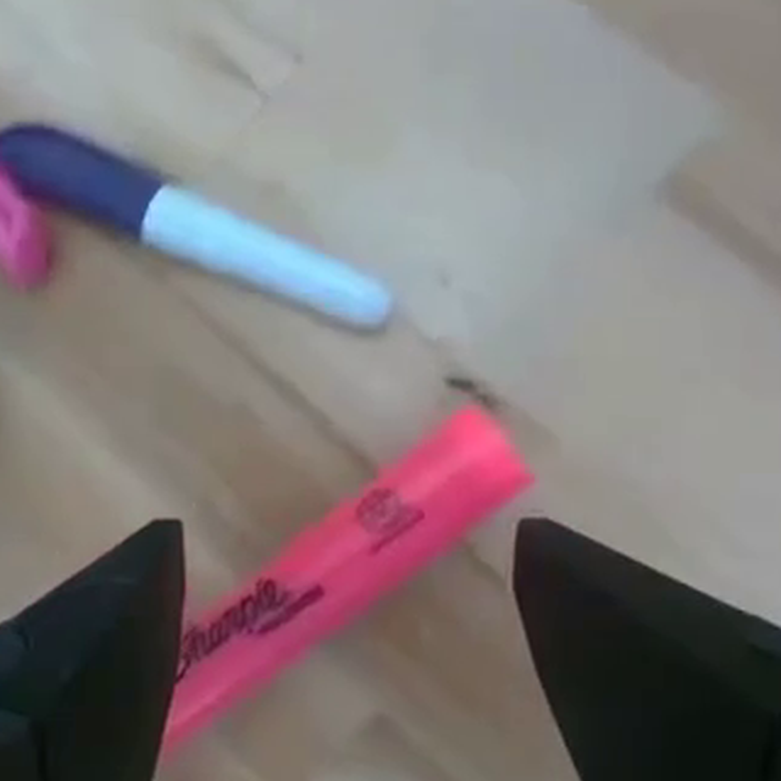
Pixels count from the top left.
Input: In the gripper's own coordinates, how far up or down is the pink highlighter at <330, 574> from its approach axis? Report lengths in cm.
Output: You'd move 2.2 cm down.
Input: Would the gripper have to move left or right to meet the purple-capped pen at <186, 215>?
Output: Should be left.
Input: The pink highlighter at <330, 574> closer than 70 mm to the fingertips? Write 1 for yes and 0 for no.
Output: 1
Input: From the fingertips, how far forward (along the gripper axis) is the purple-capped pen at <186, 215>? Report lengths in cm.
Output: About 6.3 cm along the axis.
